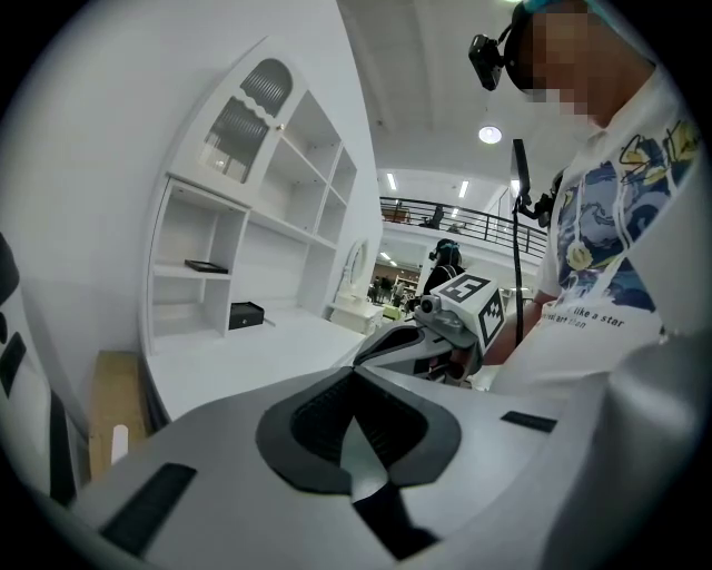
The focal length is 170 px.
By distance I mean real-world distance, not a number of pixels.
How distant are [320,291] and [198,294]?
757 mm

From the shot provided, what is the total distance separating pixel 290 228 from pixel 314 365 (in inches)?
23.61

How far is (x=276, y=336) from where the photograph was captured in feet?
2.334

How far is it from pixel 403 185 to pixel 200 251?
5446 mm

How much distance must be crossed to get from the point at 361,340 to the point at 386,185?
5.097 metres

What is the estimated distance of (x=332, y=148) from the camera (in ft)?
2.768

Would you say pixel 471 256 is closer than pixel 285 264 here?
No

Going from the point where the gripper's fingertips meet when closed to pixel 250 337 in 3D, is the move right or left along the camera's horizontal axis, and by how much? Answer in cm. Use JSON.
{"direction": "left", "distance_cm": 44.2}

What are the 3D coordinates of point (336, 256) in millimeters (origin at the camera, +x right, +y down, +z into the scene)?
(-130, -195, 1180)

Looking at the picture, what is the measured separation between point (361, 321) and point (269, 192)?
1311 millimetres

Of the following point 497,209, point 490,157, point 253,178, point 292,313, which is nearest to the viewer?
point 253,178

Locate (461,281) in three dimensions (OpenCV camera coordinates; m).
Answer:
(0.149, -0.004, 0.213)

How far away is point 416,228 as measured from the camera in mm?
4155

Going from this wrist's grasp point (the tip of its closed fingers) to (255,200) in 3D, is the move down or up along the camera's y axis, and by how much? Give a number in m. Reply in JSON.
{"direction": "up", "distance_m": 0.336}

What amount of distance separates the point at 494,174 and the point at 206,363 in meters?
6.052

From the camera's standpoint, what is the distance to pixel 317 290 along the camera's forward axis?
119.8 cm

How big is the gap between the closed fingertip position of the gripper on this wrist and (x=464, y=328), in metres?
0.140

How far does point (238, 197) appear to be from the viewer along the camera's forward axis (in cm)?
43.0

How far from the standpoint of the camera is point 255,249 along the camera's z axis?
0.811 m

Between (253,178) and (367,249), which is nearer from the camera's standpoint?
(253,178)

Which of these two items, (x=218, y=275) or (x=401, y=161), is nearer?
(x=218, y=275)

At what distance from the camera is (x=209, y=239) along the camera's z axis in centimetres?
56.4

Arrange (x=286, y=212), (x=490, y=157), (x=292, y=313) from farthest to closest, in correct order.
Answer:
(x=490, y=157), (x=292, y=313), (x=286, y=212)

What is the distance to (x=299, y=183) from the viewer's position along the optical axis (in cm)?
87.3

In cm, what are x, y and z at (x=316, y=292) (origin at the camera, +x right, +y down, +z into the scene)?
(-27.8, 6.0, 120.2)

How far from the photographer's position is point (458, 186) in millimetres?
4133

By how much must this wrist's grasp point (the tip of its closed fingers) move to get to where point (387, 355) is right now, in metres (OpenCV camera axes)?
(0.026, 0.022, 0.056)
